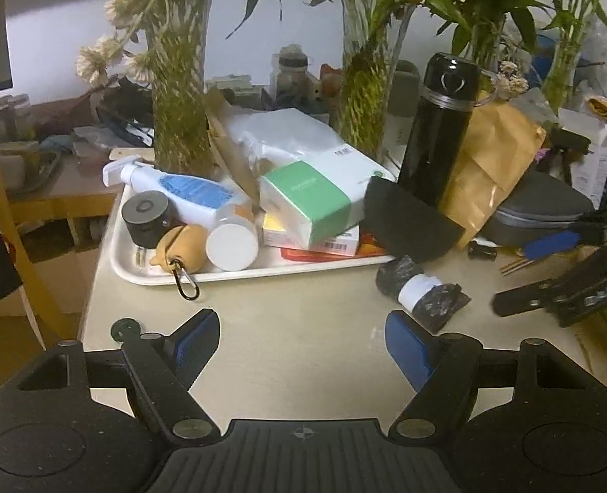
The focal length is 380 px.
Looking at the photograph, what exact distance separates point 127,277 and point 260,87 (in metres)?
0.680

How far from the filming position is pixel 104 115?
671 millimetres

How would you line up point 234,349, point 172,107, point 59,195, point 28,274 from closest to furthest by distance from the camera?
point 234,349, point 172,107, point 28,274, point 59,195

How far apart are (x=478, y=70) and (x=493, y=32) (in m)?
0.253

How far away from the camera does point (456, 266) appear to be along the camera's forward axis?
463 millimetres

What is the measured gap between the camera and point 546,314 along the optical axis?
40.3 cm

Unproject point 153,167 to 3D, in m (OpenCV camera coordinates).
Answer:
(-0.211, -0.109, 0.492)

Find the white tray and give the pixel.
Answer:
(138,269)

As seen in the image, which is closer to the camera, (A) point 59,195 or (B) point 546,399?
(B) point 546,399

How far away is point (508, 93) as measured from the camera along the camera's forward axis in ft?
1.368

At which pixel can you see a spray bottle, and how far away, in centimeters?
[185, 189], 44.9 centimeters

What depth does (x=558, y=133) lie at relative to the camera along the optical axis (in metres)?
0.549

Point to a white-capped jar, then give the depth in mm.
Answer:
(233,241), 373 mm

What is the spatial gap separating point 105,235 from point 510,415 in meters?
0.476

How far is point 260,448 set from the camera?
5.8 centimetres

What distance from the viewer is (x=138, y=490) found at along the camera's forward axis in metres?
0.045

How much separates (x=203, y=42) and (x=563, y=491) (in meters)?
0.525

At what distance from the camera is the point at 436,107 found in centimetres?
36.7

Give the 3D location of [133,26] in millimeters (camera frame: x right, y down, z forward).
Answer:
(-122, -157, 217)

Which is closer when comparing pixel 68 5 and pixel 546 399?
pixel 546 399
